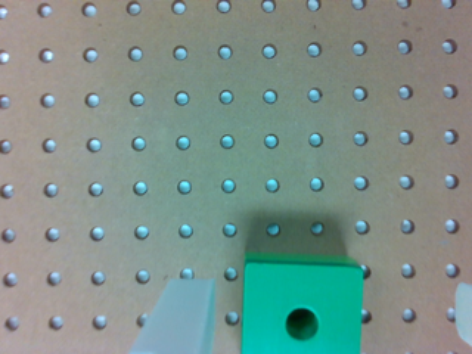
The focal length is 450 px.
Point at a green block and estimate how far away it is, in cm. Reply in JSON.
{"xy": [303, 303], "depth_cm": 22.8}
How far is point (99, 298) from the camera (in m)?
0.26
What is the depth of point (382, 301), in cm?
26.0
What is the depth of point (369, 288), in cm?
26.0
